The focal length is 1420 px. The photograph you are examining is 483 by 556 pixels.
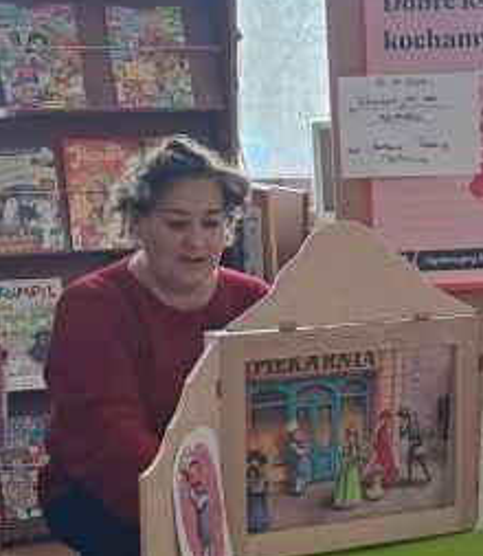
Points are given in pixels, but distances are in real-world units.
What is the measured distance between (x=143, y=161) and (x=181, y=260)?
21 cm

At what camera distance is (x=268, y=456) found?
80.9 inches

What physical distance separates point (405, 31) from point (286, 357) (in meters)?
0.87

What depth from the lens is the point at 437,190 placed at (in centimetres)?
267

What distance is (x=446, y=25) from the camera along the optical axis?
105 inches

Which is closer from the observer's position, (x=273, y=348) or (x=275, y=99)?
(x=273, y=348)

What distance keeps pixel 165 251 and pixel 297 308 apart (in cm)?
35

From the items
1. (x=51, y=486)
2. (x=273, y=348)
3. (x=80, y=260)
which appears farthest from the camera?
(x=80, y=260)

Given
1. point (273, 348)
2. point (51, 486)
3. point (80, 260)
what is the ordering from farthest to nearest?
point (80, 260) > point (51, 486) > point (273, 348)

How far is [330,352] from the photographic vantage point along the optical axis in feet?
6.78

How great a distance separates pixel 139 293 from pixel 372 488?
539 millimetres

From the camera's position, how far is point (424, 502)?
2175 millimetres

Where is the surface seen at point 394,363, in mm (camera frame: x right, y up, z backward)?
(227, -127, -2119)

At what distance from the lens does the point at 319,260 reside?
6.91 feet

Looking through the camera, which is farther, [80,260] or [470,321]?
[80,260]

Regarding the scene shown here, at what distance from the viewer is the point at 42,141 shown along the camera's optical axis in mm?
3779

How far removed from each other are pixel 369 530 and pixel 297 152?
252 centimetres

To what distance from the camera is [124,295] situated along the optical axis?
237 cm

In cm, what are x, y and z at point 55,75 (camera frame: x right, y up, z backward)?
(-47, 51, -367)

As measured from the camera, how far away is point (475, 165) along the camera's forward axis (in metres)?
2.68

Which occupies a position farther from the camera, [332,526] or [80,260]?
[80,260]

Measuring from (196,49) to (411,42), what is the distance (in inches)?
47.5

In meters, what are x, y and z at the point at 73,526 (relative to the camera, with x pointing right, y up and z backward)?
(-0.29, -0.42, -2.41)
